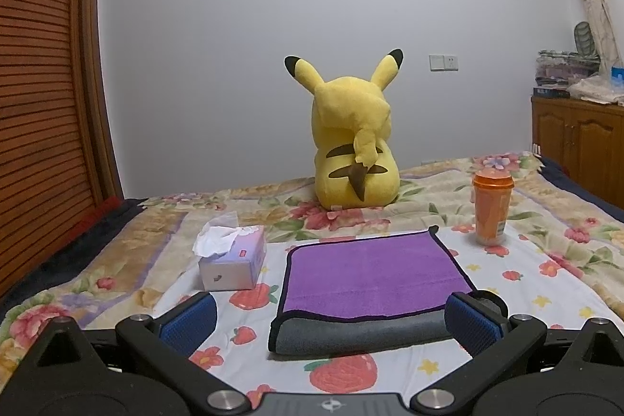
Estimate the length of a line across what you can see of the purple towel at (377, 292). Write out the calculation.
True size ~ 30.2 cm
Opposite edges: (277, 307), (470, 280)
Size in the image = sqrt((470 - 277)**2 + (307 - 280)**2) = 195 px
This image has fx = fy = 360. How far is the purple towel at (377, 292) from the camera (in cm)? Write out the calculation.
Distance from the camera = focal length * true size / size in the image = 360 * 30.2 / 195 = 55.8 cm
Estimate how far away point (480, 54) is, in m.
1.792
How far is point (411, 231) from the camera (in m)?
0.761
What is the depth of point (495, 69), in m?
1.820
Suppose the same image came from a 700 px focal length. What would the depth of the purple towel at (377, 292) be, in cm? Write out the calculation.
Distance from the camera = focal length * true size / size in the image = 700 * 30.2 / 195 = 108.4 cm
